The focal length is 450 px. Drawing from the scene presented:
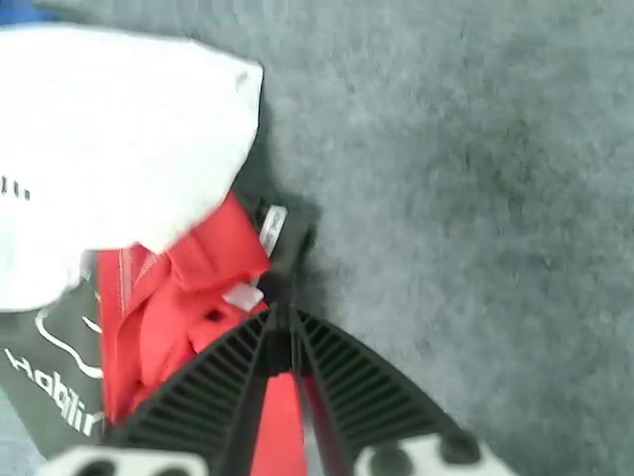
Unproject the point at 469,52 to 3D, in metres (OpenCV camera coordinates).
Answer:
(0.086, -0.097, 0.242)

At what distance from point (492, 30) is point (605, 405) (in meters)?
0.223

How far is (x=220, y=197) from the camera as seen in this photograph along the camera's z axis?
207 mm

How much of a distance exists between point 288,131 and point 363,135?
0.136 feet

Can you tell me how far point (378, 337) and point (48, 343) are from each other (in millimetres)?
172

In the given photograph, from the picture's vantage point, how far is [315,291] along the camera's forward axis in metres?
0.262

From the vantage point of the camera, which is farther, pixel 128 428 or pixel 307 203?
pixel 307 203

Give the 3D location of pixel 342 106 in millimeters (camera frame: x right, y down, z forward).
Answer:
(19, -71, 249)

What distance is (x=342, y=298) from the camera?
0.859 feet

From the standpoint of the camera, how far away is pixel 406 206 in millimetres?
254

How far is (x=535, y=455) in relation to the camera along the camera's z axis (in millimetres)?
272

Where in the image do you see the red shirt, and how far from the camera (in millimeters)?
(179,298), 190 millimeters

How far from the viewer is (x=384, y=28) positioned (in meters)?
0.242

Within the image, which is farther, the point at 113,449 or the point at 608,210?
the point at 608,210

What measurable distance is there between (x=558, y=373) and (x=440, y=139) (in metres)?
0.152

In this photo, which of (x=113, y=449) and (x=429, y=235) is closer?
(x=113, y=449)

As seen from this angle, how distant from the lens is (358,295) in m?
0.261

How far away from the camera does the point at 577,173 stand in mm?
247
